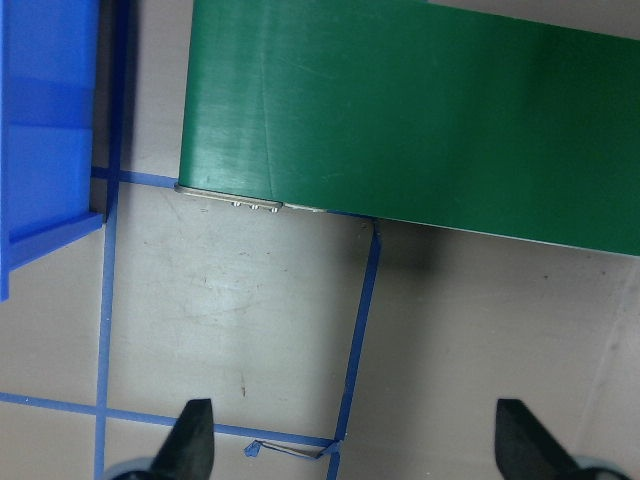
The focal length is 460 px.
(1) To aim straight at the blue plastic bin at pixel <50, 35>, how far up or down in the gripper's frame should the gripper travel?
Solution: Up 18.0 cm
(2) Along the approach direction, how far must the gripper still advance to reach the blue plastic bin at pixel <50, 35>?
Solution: 17.1 cm
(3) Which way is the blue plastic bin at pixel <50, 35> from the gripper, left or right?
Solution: Left
